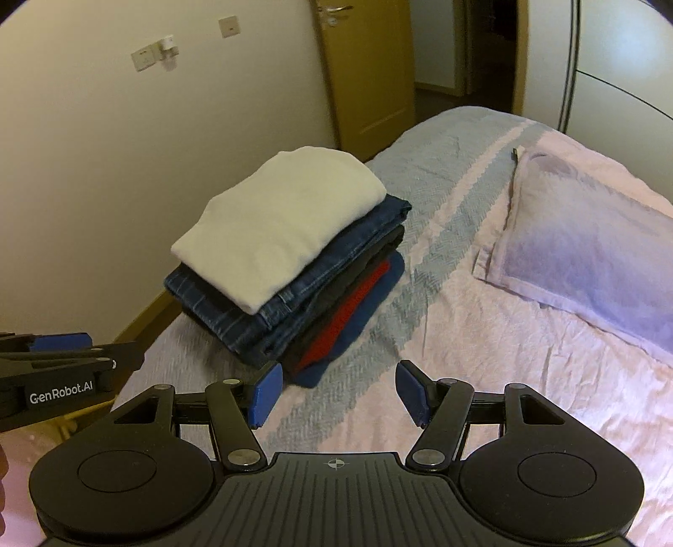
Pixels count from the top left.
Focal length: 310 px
1. Estimate, in the real 3D scene, the distance from the pillow seen at (589, 252) to the spot at pixel (428, 114).
1: 4.31 m
2: 2.41 m
3: 1.35 m
2: 2.41 m
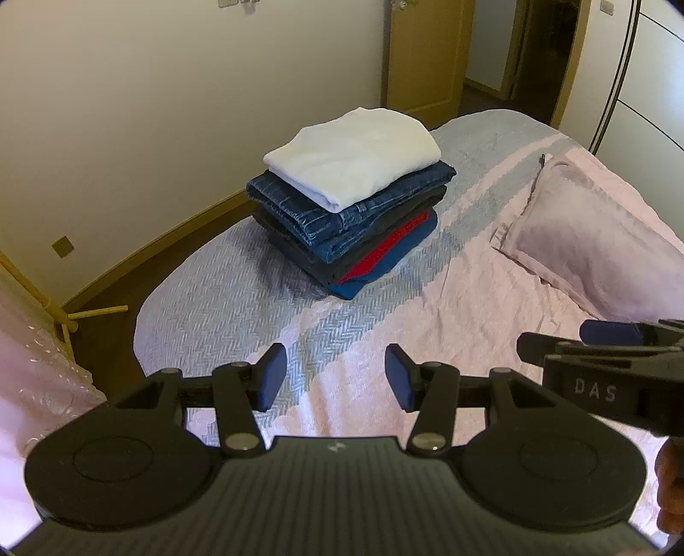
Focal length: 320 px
2. Estimate, in the real 3D scene, the distance from the spot at pixel (545, 42) to the quilted pink-and-grey bed seen at (428, 341).
1: 2.20 m
2: 3.89 m
3: 1.24 m
2: 3.89 m
